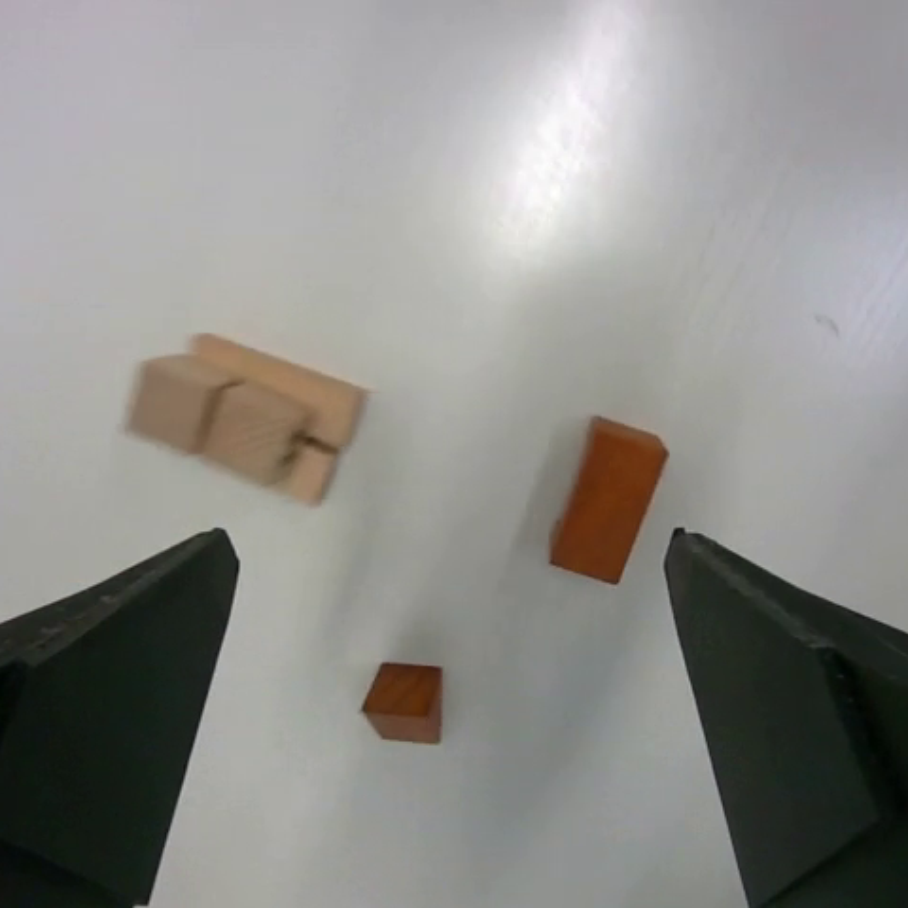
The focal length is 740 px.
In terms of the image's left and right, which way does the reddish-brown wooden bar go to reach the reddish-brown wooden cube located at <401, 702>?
Left
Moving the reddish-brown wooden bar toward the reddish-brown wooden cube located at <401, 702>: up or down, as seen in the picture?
Down
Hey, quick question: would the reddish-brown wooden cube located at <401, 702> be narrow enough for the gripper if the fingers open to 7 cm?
Yes
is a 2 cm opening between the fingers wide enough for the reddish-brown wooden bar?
No
